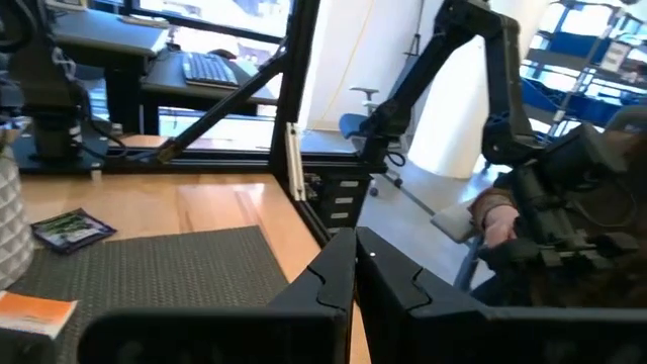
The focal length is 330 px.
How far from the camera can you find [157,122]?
0.88 metres

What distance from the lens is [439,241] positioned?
98.75 inches

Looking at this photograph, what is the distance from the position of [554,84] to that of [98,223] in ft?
12.92

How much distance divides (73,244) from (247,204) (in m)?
0.26

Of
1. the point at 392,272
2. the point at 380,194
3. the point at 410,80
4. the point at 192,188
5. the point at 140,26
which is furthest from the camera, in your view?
the point at 380,194

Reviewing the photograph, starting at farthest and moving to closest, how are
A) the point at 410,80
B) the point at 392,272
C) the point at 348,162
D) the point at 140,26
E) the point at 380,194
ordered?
the point at 380,194 > the point at 140,26 > the point at 348,162 > the point at 410,80 > the point at 392,272

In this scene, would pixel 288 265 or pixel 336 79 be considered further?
pixel 336 79

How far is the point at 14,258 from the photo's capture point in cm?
32.8

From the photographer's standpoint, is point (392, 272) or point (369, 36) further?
point (369, 36)

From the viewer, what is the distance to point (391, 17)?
323.6cm

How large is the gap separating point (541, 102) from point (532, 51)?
2.100 ft

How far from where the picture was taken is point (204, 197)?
0.57 metres

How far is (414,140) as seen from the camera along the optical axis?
12.022 feet

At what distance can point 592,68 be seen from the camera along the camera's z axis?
300.8cm

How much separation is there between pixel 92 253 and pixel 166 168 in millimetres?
242

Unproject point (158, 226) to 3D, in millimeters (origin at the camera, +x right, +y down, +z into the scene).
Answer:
(-246, 60, 476)

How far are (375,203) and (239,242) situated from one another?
242.2 cm

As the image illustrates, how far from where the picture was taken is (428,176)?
3.80 metres

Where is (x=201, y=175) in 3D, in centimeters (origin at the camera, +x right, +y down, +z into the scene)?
(-24.6, -2.1, 64.4)

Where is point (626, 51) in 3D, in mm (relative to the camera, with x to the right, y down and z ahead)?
(2688, -1208, 2905)

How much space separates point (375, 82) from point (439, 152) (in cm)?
102.5

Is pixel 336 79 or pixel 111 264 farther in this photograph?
pixel 336 79

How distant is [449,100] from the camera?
10.975 feet
